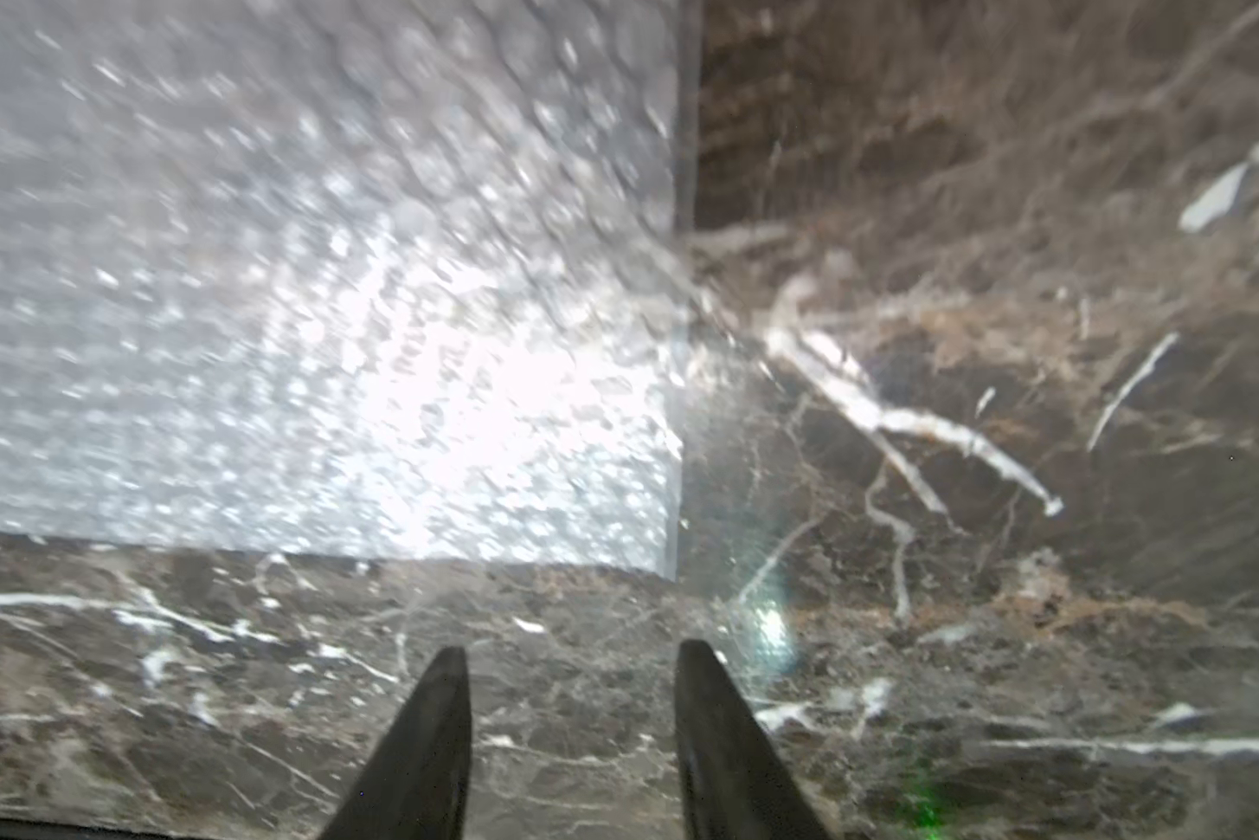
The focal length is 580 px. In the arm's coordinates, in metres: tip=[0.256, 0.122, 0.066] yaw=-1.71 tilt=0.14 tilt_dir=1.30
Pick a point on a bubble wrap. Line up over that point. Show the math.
Bubble wrap: at (208, 121)
Going straight down, the gripper lands at: (607, 457)
Gap right in the image ≈ -0.086 m
Gap up in the image ≈ 0.074 m
Image right, in the arm's axes = (cos(yaw), sin(yaw)) = (cos(-1.71), sin(-1.71)) = (-0.139, -0.990)
Image up, in the arm's axes = (-sin(yaw), cos(yaw)) = (0.990, -0.139)
Move = gap right * image right + gap up * image up = -0.086 * (-0.139, -0.990) + 0.074 * (0.990, -0.139) = (0.085, 0.075) m
New position = tip + move = (0.256, 0.122) + (0.085, 0.075) = (0.341, 0.197) m
Distance to move = sqrt(0.085^2 + 0.075^2) = 0.113 m
Already lined up (within 0.02 m)? 0.113 >= 0.02, so no
